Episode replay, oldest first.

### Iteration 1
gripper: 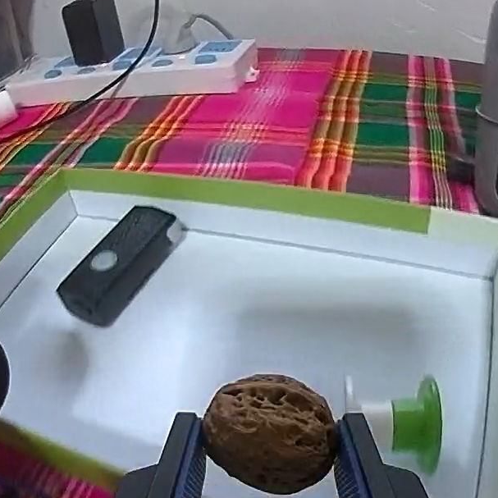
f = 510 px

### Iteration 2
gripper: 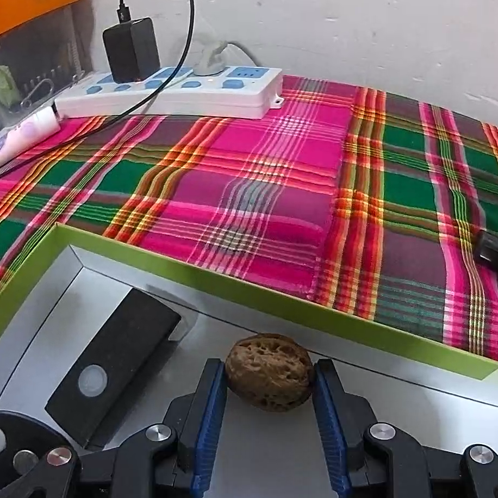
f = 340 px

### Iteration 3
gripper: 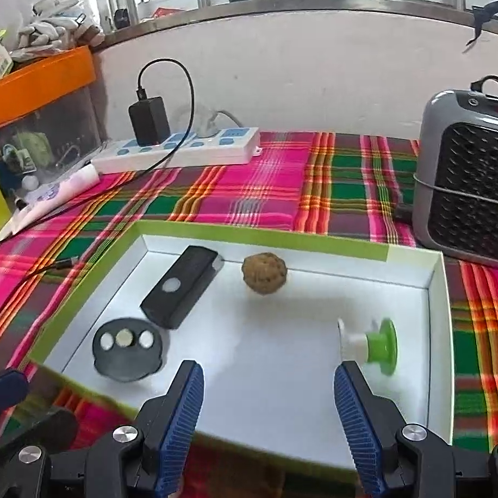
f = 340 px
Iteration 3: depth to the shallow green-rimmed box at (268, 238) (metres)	0.23
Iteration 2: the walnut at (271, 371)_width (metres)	0.03
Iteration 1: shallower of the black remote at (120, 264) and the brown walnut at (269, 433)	brown walnut
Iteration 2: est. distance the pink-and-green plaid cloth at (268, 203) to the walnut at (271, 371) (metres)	0.11
